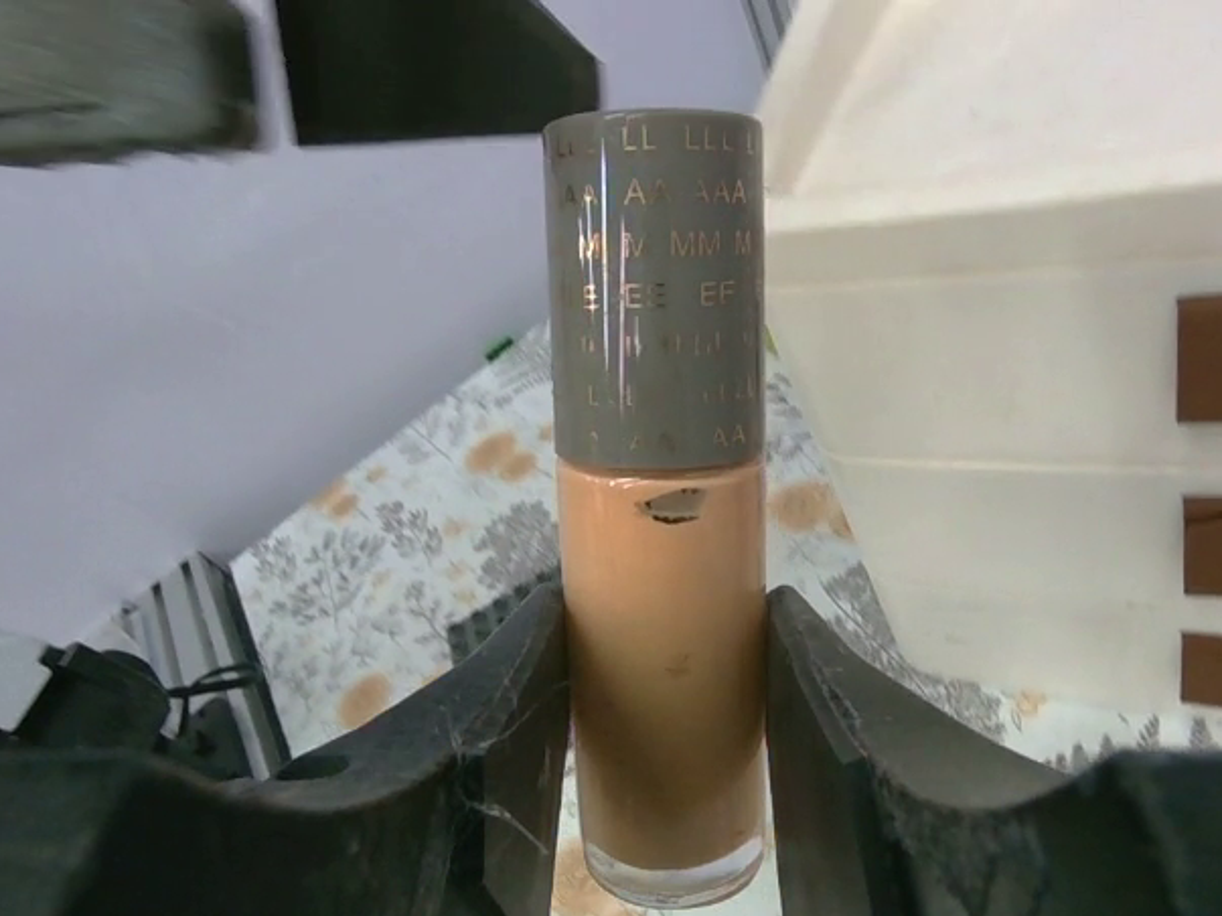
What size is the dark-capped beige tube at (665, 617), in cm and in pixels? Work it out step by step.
Actual size ≈ 11.3 cm
Endpoints: (652, 110), (673, 906)
Size in the image = √((673 − 652)² + (906 − 110)²) = 796 px
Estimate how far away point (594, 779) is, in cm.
13.4
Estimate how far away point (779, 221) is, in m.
0.253
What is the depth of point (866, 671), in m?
0.101
